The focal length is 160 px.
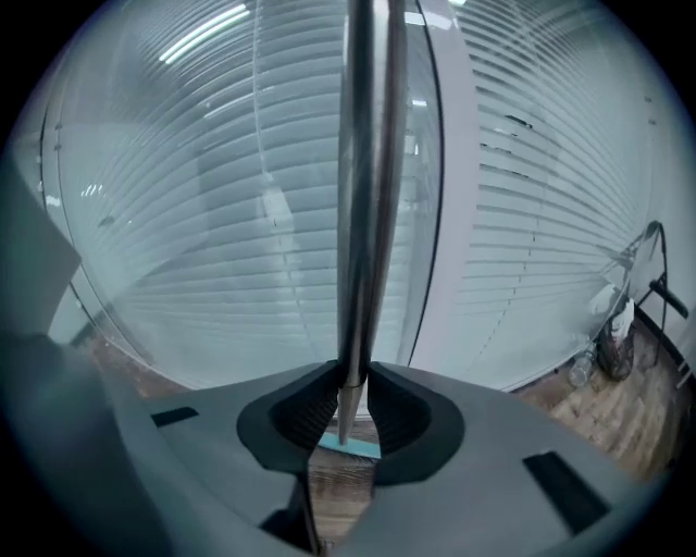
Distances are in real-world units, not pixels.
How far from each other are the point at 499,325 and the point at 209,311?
55.4 centimetres

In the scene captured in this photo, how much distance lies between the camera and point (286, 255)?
0.626ft

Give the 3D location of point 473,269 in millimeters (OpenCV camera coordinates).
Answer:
(160, -14, 185)

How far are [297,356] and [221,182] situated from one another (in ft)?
1.035

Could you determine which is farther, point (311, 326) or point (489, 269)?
point (311, 326)

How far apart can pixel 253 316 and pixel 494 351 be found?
50.1cm

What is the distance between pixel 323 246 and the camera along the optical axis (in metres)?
0.183

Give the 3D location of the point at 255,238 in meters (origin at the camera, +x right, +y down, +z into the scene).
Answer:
(-0.116, -0.050, 0.180)

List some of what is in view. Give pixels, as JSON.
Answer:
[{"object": "slim silver metal broom handle", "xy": [368, 196]}]

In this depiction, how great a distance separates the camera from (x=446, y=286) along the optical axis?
199 mm

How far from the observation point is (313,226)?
6.75 inches

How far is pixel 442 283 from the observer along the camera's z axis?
197mm

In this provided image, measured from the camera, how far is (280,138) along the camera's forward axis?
123 millimetres

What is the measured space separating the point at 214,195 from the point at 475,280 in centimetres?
35.1

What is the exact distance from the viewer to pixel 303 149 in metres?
0.130

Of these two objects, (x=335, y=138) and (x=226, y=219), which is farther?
(x=226, y=219)

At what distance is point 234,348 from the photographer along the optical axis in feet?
1.020

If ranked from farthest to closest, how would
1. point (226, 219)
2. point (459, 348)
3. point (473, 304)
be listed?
point (459, 348) → point (473, 304) → point (226, 219)
